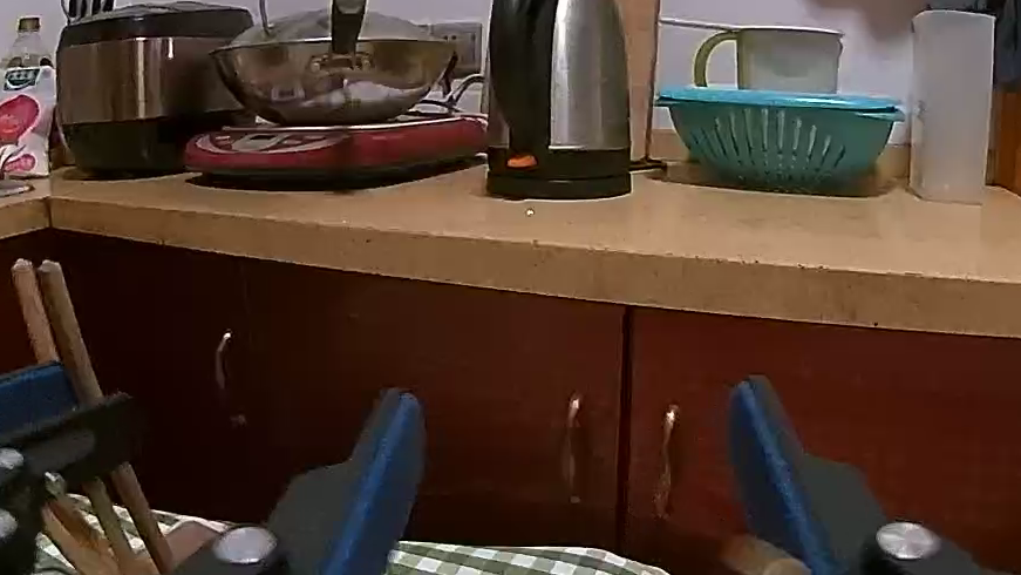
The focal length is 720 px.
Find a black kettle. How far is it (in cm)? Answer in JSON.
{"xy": [557, 44], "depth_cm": 66.4}
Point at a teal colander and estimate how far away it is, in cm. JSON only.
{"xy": [759, 139], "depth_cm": 74.7}
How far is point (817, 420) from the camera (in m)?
0.485
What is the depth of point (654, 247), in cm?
50.8
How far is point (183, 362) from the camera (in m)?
0.681
